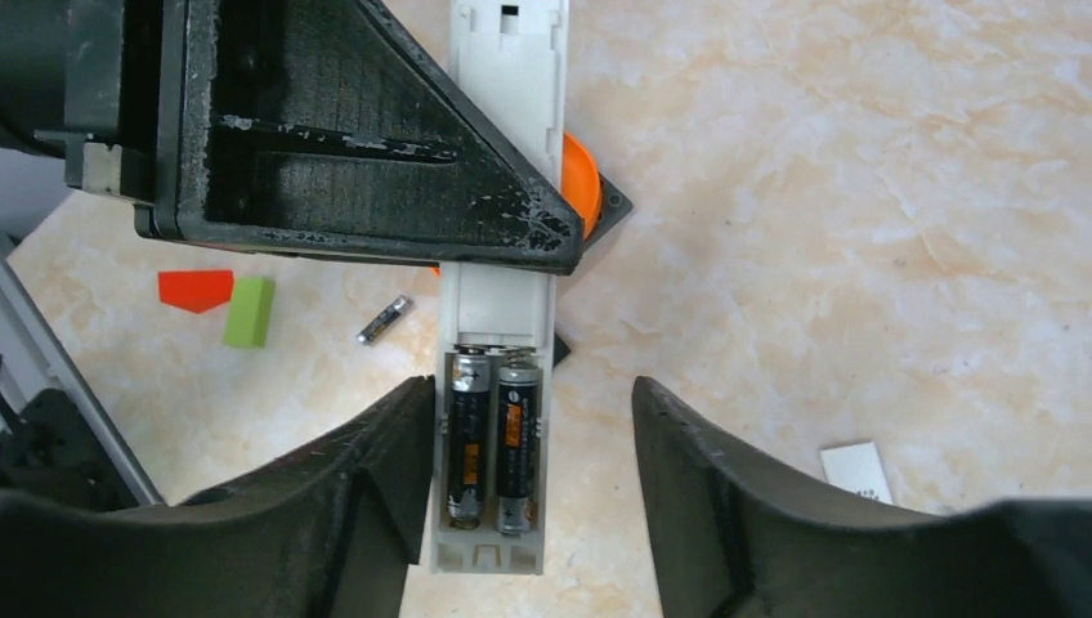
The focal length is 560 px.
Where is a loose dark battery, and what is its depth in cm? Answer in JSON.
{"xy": [386, 319], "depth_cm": 38.0}
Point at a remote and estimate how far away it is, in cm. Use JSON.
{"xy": [496, 295], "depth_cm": 13.6}
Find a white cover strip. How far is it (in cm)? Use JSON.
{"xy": [855, 470], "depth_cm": 30.0}
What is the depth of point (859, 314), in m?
0.33
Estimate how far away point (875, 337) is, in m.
0.32
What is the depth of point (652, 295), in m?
0.35
